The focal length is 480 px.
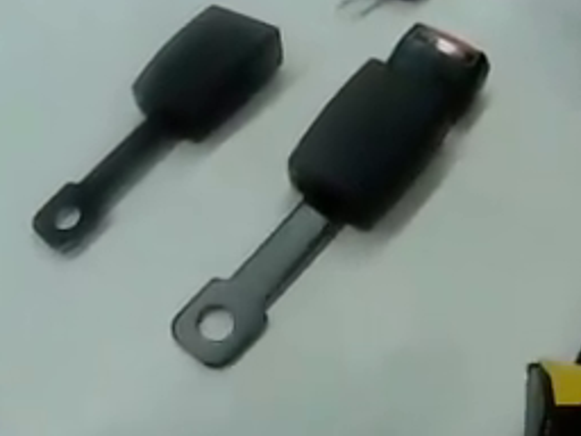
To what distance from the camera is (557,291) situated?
0.193 metres

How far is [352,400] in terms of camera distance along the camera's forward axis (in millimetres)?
168

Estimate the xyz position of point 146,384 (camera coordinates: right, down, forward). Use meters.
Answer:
(-0.051, 0.064, 0.166)

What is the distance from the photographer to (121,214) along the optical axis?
0.207m

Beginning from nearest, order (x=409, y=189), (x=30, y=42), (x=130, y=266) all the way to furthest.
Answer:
(x=130, y=266) < (x=409, y=189) < (x=30, y=42)

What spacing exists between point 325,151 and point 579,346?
0.473 ft

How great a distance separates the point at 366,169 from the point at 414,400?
9.5cm

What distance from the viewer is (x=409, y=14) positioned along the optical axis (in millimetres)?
301

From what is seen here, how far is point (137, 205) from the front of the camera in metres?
0.210

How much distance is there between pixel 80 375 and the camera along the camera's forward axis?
16.5cm

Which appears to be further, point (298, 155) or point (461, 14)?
point (461, 14)

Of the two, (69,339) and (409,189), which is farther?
(409,189)

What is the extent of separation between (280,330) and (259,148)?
92 millimetres

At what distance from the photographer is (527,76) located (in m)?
0.271

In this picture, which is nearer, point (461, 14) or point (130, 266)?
point (130, 266)

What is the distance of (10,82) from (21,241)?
0.123 metres

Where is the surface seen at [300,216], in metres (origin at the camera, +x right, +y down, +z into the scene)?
(0.004, 0.000, 0.206)

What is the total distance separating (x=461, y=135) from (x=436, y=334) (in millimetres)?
112

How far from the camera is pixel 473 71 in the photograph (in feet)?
0.765

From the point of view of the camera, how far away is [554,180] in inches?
8.92

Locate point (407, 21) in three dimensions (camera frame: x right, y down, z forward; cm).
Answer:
(8.0, -12.8, 29.5)

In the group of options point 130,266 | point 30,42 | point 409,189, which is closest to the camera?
point 130,266
